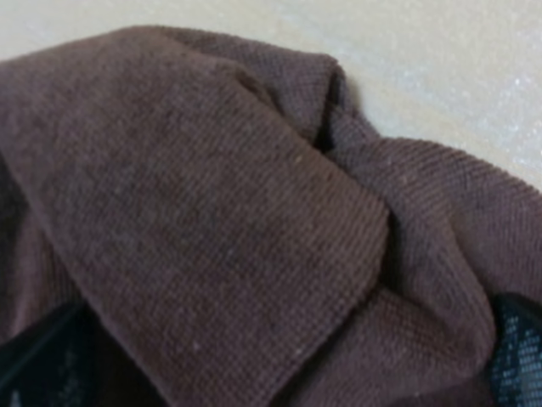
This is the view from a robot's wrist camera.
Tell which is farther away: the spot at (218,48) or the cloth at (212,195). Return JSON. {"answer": "spot at (218,48)"}
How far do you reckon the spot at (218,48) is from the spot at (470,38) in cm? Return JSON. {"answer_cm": 6.2}
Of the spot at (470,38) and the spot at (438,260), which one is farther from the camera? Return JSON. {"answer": "spot at (470,38)"}
